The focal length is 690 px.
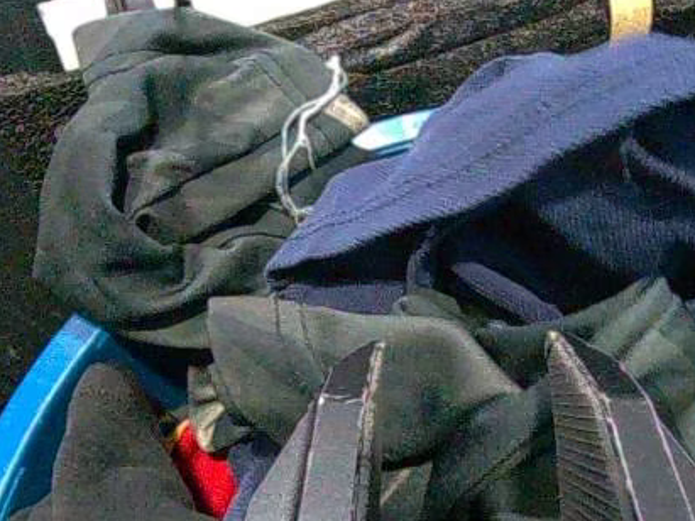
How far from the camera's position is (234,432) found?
216mm

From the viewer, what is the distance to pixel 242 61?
223 mm

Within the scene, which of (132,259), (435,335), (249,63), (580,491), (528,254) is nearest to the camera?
(580,491)

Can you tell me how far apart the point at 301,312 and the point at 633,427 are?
0.093 m

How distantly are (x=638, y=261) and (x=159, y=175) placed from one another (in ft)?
0.422

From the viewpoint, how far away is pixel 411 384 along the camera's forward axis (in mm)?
132

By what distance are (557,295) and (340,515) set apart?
10.7cm

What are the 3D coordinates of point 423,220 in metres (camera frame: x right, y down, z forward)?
(0.017, -0.009, 0.155)

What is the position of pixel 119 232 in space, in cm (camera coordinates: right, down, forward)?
(-6.1, -0.7, 18.7)

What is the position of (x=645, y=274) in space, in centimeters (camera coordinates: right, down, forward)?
(6.6, 0.3, 15.0)

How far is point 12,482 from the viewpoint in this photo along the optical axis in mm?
187

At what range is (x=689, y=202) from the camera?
0.138 meters

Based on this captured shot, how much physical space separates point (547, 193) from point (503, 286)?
0.026 m

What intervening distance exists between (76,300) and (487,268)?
0.376 feet

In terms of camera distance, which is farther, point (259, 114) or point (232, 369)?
point (259, 114)

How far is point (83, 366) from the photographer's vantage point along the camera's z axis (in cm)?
20.7

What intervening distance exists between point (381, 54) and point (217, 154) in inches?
2.81

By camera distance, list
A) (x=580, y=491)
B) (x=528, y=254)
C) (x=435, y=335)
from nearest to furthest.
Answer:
(x=580, y=491)
(x=435, y=335)
(x=528, y=254)

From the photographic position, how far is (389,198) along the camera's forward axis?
0.536 ft

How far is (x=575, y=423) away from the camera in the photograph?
91 millimetres

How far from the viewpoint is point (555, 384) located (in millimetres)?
103

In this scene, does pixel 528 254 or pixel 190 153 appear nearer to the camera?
pixel 528 254
